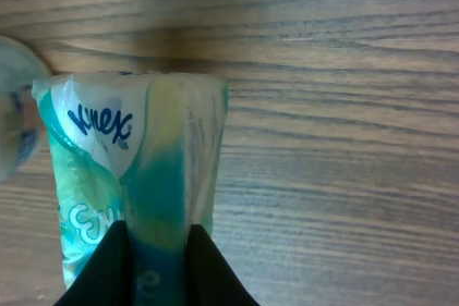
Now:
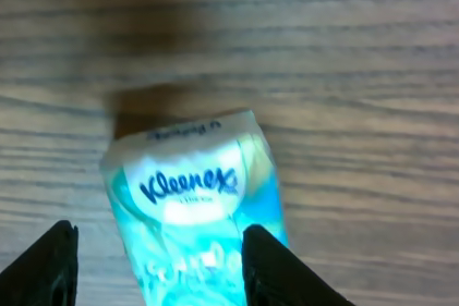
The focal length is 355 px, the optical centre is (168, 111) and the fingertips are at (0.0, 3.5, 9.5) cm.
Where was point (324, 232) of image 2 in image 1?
[338, 162]
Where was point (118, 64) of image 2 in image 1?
[163, 20]
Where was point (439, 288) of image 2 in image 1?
[458, 221]
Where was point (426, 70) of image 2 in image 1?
[415, 13]
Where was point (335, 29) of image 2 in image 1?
out of view
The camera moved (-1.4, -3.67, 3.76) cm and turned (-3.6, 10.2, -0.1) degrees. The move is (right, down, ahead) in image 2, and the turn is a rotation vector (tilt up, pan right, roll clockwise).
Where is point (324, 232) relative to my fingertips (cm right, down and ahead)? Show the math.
In image 1: (338, 162)
Lens distortion: small
Without the rotation = (338, 162) rotated by (3.6, -10.2, 0.1) degrees = (265, 137)
Shift in y = 137 - 232 = -95 px
Pixels from centre = 137 - 111 = 26 px
Depth = (focal length × move down - pixels from centre × move ahead) / shift = (355 × (-3.67) - 26 × 3.76) / (-95) = (-1302.85 - 97.76) / (-95) = -1400.61 / (-95) = 14.7 cm
Right of the camera = (x - centre x) × depth / focal length = (324 - 168) × 14.7 / 355 = 6.5 cm
Down from the camera = (y - centre y) × depth / focal length = (232 - 111) × 14.7 / 355 = 5.0 cm
Offset = (right, down, depth) - fingertips = (6.5, 5.0, 14.7) - (0.0, 3.5, 9.5) = (6.5, 1.5, 5.2) cm
Is that point where the fingertips would close? no
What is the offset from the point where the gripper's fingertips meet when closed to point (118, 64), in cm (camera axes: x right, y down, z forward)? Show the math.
In image 1: (163, 20)
Lens distortion: small
Without the rotation = (163, 20) rotated by (3.6, -10.2, 0.1) degrees = (98, -6)
Shift in y = -6 - 64 = -70 px
Pixels from centre = -6 - 111 = -117 px
Depth = (focal length × move down - pixels from centre × move ahead) / shift = (355 × (-3.67) - (-117) × 3.76) / (-70) = (-1302.85 - (-439.92)) / (-70) = -862.93 / (-70) = 12.3 cm
Right of the camera = (x - centre x) × depth / focal length = (118 - 168) × 12.3 / 355 = -1.7 cm
Down from the camera = (y - centre y) × depth / focal length = (64 - 111) × 12.3 / 355 = -1.6 cm
Offset = (right, down, depth) - fingertips = (-1.7, -1.6, 12.3) - (0.0, 3.5, 9.5) = (-1.7, -5.1, 2.8) cm
Is that point where the fingertips would close? no
